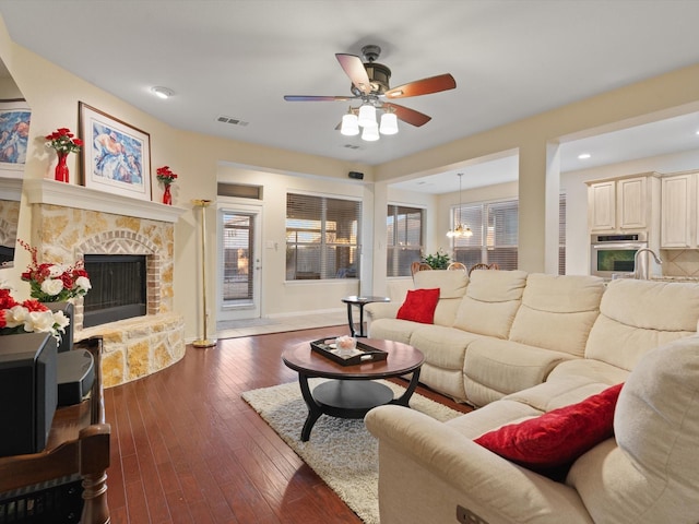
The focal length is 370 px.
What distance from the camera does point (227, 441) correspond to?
2420mm

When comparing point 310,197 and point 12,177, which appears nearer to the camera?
point 12,177

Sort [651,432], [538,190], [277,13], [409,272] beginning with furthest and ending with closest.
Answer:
[409,272] → [538,190] → [277,13] → [651,432]

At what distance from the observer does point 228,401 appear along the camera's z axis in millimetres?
3086

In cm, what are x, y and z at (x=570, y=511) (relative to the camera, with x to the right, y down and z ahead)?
(57, 64, 96)

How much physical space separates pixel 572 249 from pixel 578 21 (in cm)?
517

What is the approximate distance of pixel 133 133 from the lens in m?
4.03

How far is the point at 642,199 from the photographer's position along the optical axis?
5.34 metres

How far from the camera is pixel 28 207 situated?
304cm

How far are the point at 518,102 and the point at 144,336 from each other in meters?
4.40

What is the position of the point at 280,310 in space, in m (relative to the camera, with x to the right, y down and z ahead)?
(-1.33, 0.93, 7.16)

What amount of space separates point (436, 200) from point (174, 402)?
8016 mm

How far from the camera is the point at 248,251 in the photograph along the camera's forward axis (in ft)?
22.9

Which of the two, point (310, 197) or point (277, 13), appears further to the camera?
point (310, 197)

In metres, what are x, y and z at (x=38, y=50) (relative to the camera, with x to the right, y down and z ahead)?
(-2.42, -1.65, 2.92)

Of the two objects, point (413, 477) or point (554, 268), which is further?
point (554, 268)

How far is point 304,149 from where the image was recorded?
18.3 ft

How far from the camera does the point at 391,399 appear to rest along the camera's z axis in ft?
8.60

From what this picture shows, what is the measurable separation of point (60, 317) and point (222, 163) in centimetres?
412

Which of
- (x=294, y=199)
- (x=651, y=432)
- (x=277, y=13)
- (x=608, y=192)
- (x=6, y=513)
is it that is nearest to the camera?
(x=651, y=432)

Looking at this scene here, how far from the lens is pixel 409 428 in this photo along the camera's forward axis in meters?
1.28

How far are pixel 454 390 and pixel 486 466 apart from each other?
6.68 ft

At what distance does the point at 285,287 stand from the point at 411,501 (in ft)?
20.0
